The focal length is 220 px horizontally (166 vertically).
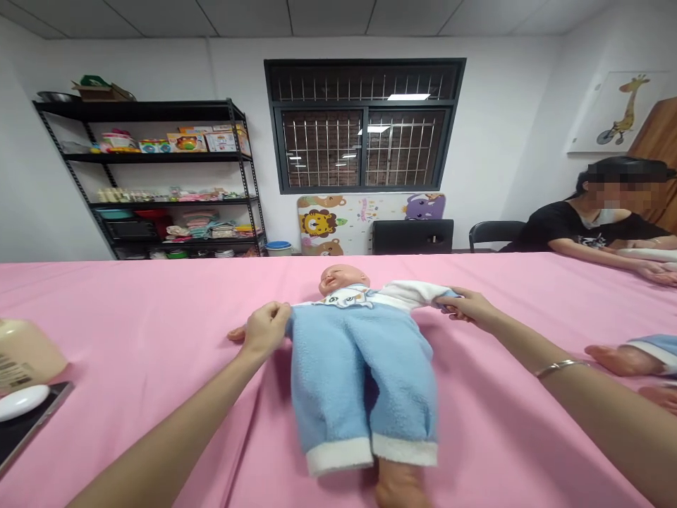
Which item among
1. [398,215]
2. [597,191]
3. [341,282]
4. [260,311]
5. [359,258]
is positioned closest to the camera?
[260,311]

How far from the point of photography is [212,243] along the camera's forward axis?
227.5 cm

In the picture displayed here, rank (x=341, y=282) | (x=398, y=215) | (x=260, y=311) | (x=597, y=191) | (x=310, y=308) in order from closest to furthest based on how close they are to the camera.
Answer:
(x=260, y=311)
(x=310, y=308)
(x=341, y=282)
(x=597, y=191)
(x=398, y=215)

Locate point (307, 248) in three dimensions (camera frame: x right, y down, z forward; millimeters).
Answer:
(-347, -80, 2471)

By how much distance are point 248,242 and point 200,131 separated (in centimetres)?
127.5

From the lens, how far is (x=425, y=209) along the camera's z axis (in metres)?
2.505

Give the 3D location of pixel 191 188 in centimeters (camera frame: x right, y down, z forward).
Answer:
(-144.7, -85.4, 212.8)

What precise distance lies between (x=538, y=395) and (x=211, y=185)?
2.575 meters

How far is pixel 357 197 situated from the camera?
7.512ft

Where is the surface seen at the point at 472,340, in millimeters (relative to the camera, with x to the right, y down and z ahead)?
(243, 209, 427)

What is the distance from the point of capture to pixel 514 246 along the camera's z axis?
4.529ft

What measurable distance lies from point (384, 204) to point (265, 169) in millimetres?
1280

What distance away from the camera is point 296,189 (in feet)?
7.545

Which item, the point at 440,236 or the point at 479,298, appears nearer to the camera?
the point at 479,298

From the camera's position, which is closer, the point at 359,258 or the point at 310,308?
the point at 310,308

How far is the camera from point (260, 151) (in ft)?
6.891

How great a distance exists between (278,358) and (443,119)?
2.747 metres

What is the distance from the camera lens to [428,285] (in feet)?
1.459

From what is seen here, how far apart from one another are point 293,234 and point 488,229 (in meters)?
1.669

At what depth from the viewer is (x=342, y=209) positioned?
2.273m

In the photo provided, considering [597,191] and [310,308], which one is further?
[597,191]

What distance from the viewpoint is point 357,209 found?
232.8 cm

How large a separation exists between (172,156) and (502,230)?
8.768 ft
